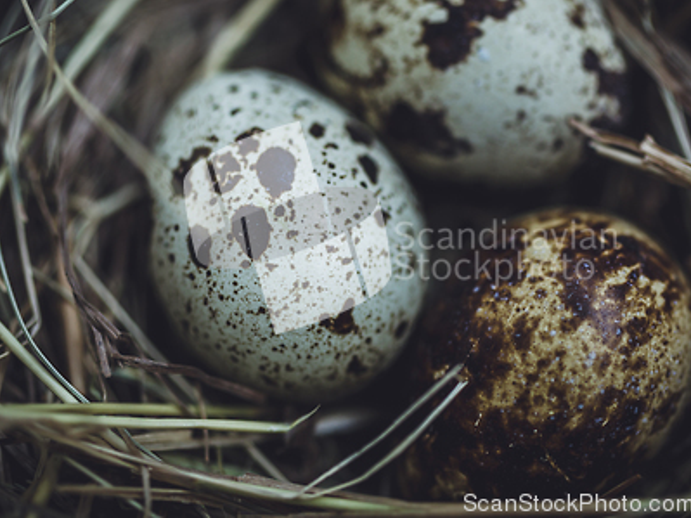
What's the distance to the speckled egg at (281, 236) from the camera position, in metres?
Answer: 0.064 metres
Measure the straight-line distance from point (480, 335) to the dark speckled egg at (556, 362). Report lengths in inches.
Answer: 0.3 inches
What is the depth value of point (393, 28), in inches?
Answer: 2.9 inches
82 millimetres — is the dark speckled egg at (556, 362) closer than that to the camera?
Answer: yes
